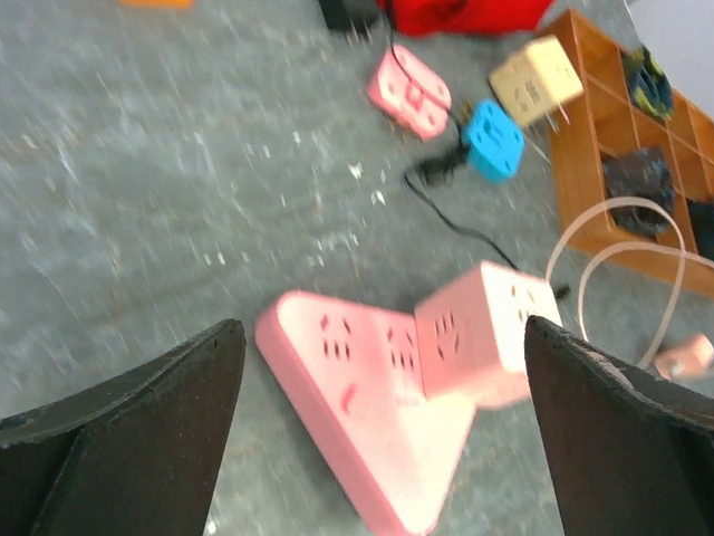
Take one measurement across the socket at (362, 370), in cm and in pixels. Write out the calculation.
True size ~ 12.3 cm
Edge pixels: (315, 294), (443, 502)
Size in pixels = sqrt((443 - 315)**2 + (502 - 294)**2) = 244 px
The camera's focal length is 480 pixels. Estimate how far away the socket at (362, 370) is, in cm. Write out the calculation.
Distance = focal length * true size / size in pixels = 480 * 12.3 / 244 = 24.2 cm
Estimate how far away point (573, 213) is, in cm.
45.2
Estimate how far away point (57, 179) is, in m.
0.227
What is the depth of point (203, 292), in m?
0.251
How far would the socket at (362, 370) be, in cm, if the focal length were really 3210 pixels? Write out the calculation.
Distance = focal length * true size / size in pixels = 3210 * 12.3 / 244 = 161.8 cm
